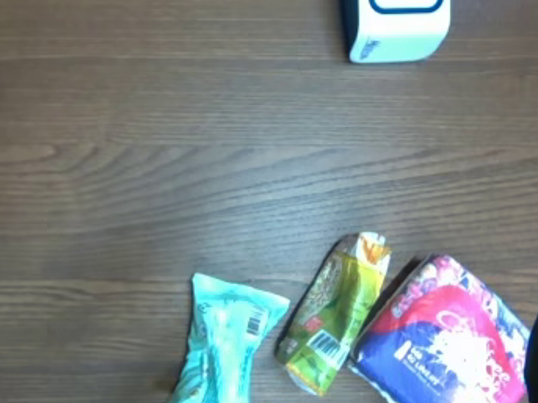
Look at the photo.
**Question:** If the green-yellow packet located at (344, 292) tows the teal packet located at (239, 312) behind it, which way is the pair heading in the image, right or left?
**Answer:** Right

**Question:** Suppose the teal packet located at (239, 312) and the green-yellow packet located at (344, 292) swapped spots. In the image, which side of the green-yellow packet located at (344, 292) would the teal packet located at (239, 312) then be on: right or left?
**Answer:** Right

